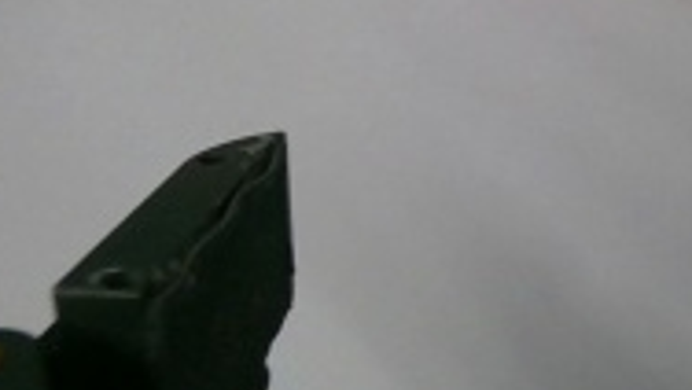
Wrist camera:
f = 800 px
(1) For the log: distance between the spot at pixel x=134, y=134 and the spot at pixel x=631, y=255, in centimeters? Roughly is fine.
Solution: Roughly 14 centimeters in a straight line.
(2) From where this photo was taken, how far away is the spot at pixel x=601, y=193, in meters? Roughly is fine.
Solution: It's about 0.18 meters away.
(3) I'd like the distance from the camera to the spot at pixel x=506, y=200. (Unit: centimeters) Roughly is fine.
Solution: I'd estimate 19 centimeters.
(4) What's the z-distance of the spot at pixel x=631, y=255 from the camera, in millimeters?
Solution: It's 169 millimeters away.
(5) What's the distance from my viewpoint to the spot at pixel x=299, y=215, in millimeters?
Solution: The depth is 205 millimeters.
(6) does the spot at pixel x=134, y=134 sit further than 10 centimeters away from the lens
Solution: Yes
